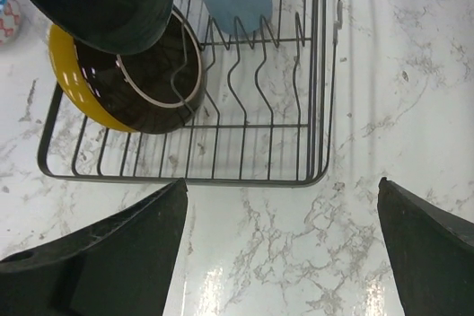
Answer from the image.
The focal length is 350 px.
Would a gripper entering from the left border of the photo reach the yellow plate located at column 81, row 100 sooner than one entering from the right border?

Yes

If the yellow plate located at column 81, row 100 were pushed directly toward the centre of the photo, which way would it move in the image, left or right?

Right

